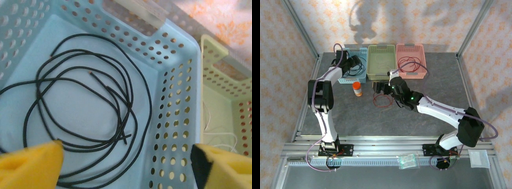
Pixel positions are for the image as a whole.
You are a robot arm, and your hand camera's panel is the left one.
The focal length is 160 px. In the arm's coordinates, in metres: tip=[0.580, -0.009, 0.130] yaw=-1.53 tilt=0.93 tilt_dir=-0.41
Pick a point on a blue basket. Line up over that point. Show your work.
Blue basket: at (173, 118)
Going straight down, the gripper lands at: (81, 152)
Gap right in the image: about 0.104 m
Gap up in the image: about 0.041 m
Image right, in the arm's axes = (cos(yaw), sin(yaw)) = (cos(-1.53), sin(-1.53)) = (0.041, -0.999)
Image up, in the arm's axes = (-sin(yaw), cos(yaw)) = (0.999, 0.041)
Move = gap right * image right + gap up * image up = 0.104 * (0.041, -0.999) + 0.041 * (0.999, 0.041) = (0.045, -0.102) m
New position = tip + move = (0.580, -0.009) + (0.045, -0.102) = (0.625, -0.111) m
Length of the move = sqrt(0.045^2 + (-0.102)^2) = 0.111 m
Already lined up (within 0.02 m)? 0.111 >= 0.02, so no
